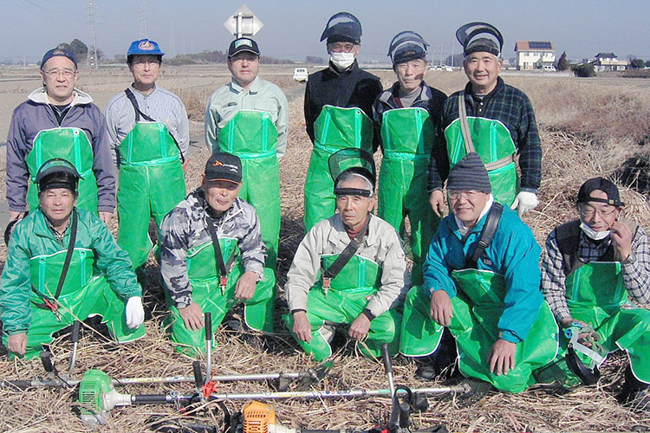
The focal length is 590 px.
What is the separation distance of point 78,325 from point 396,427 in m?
1.89

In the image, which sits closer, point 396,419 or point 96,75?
point 396,419

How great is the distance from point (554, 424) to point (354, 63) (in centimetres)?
299

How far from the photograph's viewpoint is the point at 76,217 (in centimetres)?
379

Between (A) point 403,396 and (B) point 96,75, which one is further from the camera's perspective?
(B) point 96,75

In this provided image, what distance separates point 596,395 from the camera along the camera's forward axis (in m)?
3.50

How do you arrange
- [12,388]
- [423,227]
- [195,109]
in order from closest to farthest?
1. [12,388]
2. [423,227]
3. [195,109]

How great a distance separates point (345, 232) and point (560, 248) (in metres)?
1.34

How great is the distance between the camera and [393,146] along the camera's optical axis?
4.37m

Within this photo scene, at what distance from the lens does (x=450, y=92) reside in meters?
29.0

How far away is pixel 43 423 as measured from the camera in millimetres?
3162

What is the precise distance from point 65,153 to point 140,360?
5.14 ft

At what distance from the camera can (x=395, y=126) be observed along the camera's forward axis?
4.31m

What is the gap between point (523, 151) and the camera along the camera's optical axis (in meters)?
4.15

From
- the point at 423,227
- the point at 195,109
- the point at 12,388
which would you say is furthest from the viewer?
the point at 195,109

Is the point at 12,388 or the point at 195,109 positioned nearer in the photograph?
the point at 12,388

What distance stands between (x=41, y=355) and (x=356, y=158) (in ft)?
8.34

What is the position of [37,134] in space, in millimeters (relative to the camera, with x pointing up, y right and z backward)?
(580, -2034, -4156)

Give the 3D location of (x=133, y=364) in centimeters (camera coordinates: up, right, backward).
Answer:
(-97, -126, -386)

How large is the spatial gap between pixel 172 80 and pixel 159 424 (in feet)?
137

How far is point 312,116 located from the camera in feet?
16.3

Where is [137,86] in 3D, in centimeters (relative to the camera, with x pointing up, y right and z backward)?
(104, -149, -466)

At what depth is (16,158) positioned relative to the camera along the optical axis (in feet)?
13.8
